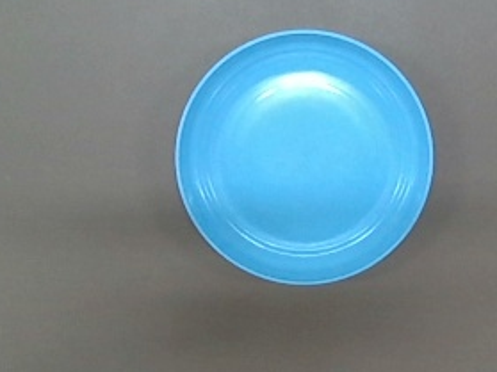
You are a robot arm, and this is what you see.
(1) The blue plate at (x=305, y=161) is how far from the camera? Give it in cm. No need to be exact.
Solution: Approximately 55 centimeters.
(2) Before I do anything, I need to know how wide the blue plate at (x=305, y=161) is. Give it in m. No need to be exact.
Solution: 0.20 meters, roughly.
